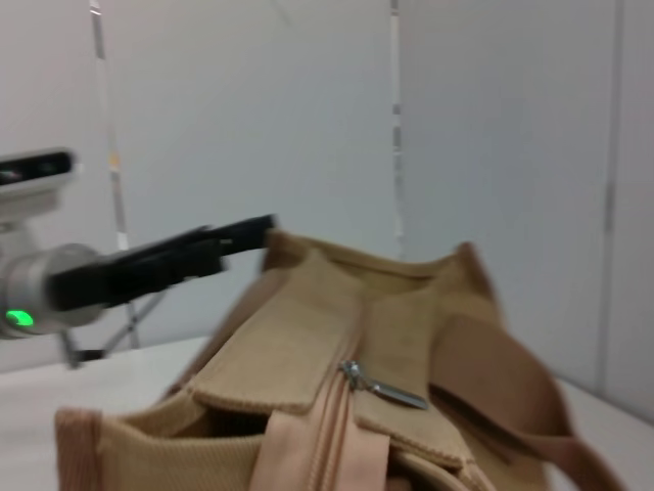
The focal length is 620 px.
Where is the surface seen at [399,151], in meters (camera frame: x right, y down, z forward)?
(0.099, -0.144, 0.938)

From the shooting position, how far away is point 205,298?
86.6cm

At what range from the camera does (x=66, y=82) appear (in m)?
0.752

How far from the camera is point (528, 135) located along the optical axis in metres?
0.696

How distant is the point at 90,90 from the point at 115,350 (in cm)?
33.5

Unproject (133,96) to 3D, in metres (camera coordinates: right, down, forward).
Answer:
(-0.252, -0.189, 0.783)

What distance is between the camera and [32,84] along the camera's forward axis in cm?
73.9

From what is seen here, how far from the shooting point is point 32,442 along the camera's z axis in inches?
23.46

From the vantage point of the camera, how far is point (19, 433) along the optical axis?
0.615 m

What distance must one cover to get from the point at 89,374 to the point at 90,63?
1.234 ft

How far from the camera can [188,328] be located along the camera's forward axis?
864 mm

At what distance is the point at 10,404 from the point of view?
0.680 m

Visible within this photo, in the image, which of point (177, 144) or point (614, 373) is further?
point (177, 144)

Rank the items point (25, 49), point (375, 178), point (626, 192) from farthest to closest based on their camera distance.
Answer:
point (375, 178) > point (25, 49) > point (626, 192)

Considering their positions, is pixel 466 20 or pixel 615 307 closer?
pixel 615 307

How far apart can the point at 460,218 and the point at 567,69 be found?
0.253 meters

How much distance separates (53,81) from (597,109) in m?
0.611

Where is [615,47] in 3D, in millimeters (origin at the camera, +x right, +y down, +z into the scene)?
(262, -186, 582)

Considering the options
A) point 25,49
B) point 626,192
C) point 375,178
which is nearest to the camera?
point 626,192

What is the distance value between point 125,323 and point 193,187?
0.203 m

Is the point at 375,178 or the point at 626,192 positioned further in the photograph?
the point at 375,178

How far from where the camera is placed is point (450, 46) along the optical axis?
804 mm

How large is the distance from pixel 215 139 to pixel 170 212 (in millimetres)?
114
